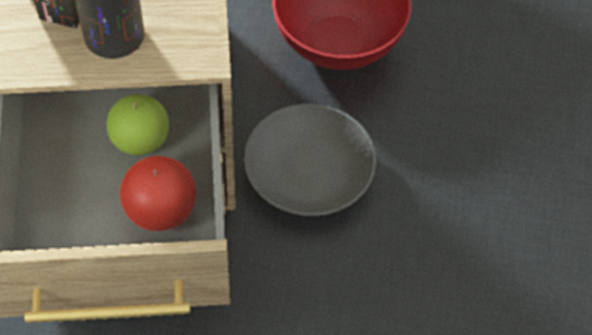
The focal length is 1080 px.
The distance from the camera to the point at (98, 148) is 1.25 m.
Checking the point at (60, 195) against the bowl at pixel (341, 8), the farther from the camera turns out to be the bowl at pixel (341, 8).
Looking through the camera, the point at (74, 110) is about 1.27 m away.
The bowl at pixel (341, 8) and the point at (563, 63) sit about 0.32 m from each other.
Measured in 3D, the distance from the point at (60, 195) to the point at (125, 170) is 0.08 m.
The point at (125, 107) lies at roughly 1.20 m from the camera.
